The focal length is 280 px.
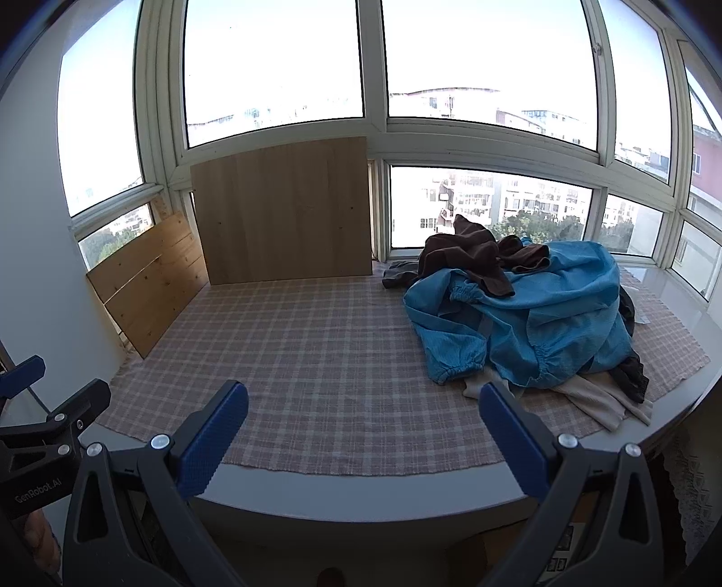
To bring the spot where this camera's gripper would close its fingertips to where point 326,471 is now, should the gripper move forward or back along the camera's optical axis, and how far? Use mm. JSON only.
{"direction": "forward", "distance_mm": 228}

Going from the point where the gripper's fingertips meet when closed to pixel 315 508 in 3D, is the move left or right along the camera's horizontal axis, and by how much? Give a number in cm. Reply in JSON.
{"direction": "left", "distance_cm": 6.8}

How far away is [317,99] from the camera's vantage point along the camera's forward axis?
0.649 metres

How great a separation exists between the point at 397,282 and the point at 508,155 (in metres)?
0.547

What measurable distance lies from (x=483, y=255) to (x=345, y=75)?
2.097 feet

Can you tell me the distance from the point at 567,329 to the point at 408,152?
2.036 feet

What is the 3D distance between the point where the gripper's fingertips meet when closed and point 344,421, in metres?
0.347

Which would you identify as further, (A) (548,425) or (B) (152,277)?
(B) (152,277)

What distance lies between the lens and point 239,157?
675mm

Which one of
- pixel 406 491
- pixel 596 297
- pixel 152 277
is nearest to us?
pixel 406 491

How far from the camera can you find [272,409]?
453 mm

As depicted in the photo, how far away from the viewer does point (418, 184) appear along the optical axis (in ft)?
2.738

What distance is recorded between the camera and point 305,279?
845mm

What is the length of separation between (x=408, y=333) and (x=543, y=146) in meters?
0.808

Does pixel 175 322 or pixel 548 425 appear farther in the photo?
pixel 175 322

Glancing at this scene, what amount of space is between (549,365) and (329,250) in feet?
2.136

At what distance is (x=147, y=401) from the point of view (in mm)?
440

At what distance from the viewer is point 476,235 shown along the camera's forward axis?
2.052ft

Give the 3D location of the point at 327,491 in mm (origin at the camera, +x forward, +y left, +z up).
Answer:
(329, 51, -276)

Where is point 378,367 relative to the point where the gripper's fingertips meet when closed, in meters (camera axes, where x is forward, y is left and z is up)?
(0.405, -0.029, -0.095)

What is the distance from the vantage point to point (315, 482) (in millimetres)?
341

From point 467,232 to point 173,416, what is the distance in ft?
2.604

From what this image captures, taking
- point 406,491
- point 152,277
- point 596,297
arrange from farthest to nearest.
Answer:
1. point 152,277
2. point 596,297
3. point 406,491

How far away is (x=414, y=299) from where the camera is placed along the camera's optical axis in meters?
0.610

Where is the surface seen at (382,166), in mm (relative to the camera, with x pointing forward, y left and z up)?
(751, -58, 395)

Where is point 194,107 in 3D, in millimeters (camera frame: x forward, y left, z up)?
(616, 553, 634)

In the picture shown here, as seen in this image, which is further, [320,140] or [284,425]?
[320,140]
